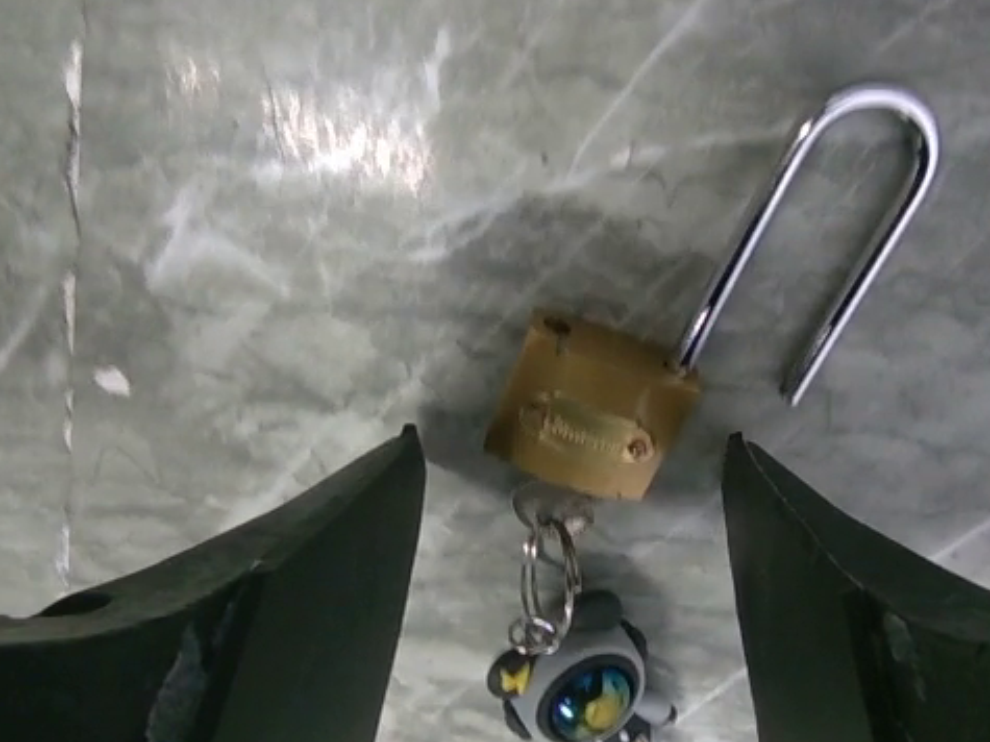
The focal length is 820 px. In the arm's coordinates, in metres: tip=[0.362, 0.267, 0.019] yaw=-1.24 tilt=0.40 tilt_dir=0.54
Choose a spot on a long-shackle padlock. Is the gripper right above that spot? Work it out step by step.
Long-shackle padlock: at (588, 409)
Going straight down, the gripper lands at: (569, 453)
Error right in the picture ≈ 0.005 m
Error up in the picture ≈ 0.014 m
Picture right, in the arm's axes = (cos(yaw), sin(yaw)) = (cos(-1.24), sin(-1.24)) = (0.325, -0.946)
Picture up, in the arm's axes = (-sin(yaw), cos(yaw)) = (0.946, 0.325)
Move = error right * picture right + error up * picture up = 0.005 * (0.325, -0.946) + 0.014 * (0.946, 0.325) = (0.015, 0.000) m
Target = tip + move = (0.362, 0.267) + (0.015, 0.000) = (0.377, 0.267) m
Distance to move = sqrt(0.015^2 + 0.000^2) = 0.015 m
Lined up (within 0.02 m)? 0.015 < 0.02, so yes
